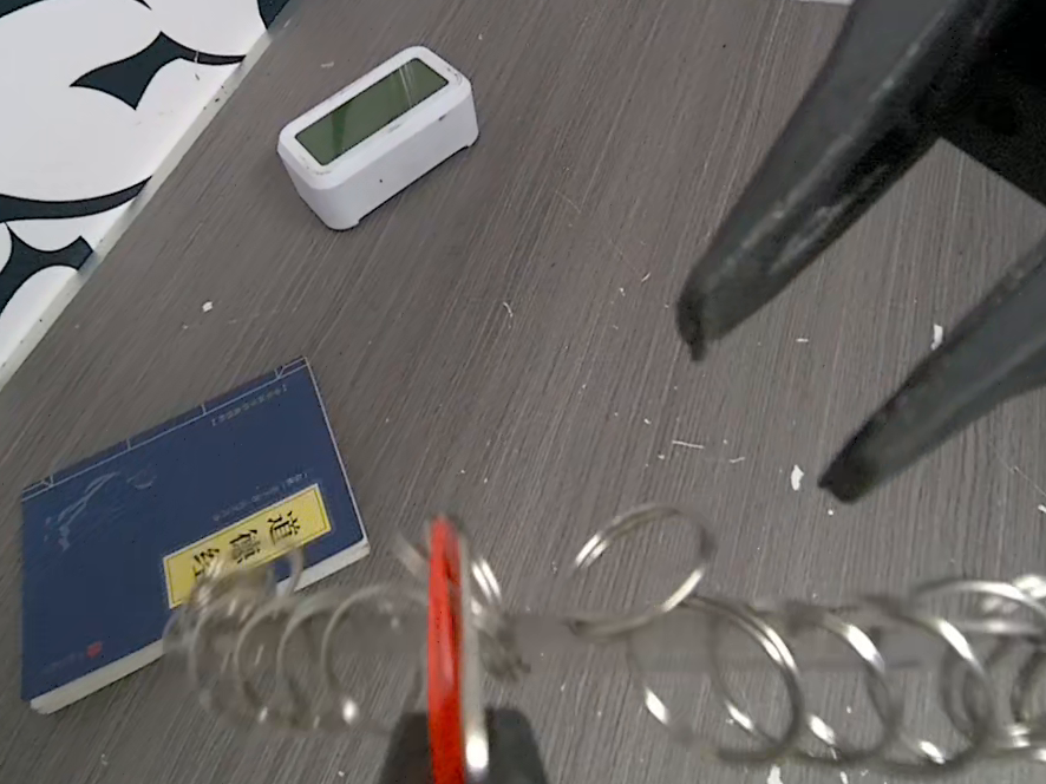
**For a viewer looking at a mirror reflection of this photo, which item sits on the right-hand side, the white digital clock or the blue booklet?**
The blue booklet.

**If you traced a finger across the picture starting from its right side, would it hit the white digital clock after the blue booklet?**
No.

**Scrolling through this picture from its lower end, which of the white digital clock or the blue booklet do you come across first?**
The blue booklet.

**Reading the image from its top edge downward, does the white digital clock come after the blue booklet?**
No.

